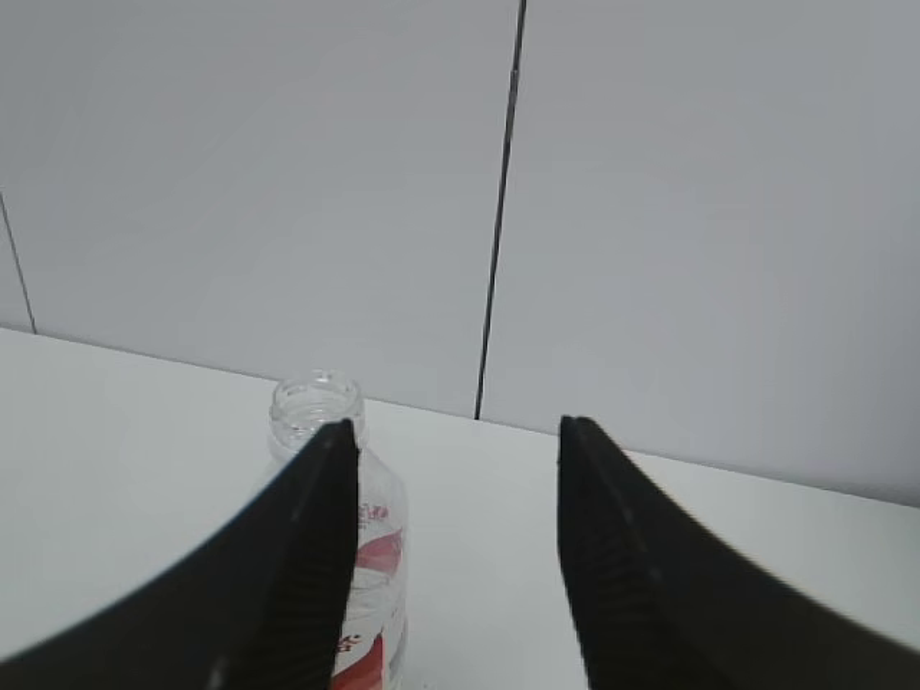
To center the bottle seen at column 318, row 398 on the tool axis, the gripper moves 42 millimetres to the left and 43 millimetres down.
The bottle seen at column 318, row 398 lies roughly 112 millimetres from the fingertips.
